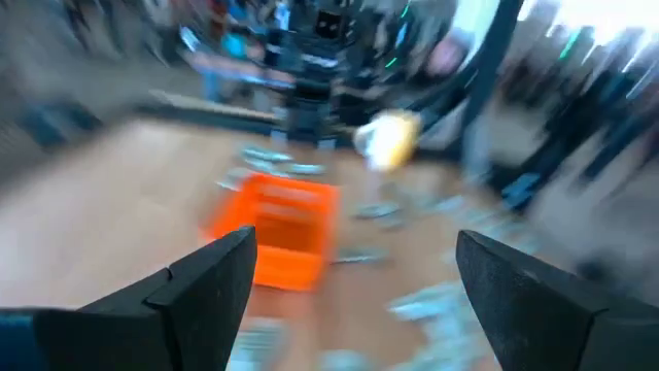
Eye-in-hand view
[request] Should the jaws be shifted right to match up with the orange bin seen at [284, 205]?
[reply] No.
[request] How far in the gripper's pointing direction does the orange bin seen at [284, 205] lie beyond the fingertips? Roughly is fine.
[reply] 31 cm more.
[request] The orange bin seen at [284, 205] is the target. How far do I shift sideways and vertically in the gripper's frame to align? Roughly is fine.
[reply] Go 7 cm to the left and 12 cm down.
